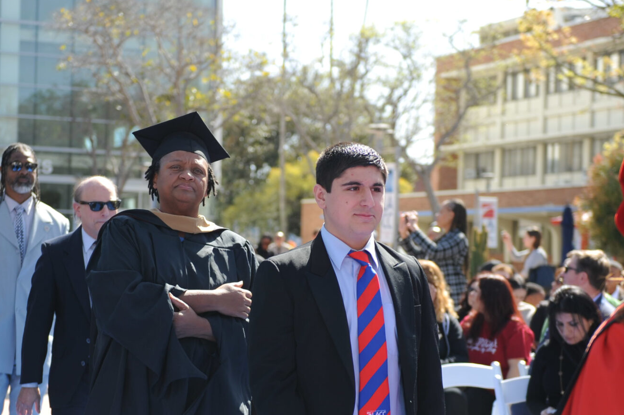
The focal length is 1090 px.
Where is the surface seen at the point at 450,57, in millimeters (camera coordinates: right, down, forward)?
(5723, -6179, 45514)

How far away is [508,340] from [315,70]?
3364 centimetres

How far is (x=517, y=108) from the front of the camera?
5660cm

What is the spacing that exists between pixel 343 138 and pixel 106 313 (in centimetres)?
3778

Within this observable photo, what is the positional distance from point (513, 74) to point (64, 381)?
171 feet

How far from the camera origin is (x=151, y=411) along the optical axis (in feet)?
13.8

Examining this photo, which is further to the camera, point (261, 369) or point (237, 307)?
point (237, 307)

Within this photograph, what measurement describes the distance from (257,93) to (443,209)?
27.6 m

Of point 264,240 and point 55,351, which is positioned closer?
point 55,351

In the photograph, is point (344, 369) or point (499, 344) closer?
point (344, 369)

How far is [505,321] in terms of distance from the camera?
865 centimetres

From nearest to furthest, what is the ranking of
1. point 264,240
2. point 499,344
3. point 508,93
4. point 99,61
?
1. point 499,344
2. point 264,240
3. point 99,61
4. point 508,93

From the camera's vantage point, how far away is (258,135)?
57661mm

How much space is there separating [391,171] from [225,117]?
63.7 feet

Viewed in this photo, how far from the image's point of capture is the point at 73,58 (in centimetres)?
3797

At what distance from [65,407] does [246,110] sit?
109 feet

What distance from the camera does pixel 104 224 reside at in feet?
15.1

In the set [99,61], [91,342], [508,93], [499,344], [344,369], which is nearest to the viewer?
[344,369]

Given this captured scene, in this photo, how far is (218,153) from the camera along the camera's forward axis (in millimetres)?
4798

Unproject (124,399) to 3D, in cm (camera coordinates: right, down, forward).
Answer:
(-74, 76, 427)

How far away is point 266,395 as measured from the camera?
3542mm

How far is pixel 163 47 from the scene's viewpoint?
3698 centimetres

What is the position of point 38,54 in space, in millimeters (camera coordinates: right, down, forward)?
(-9664, -5411, 38551)
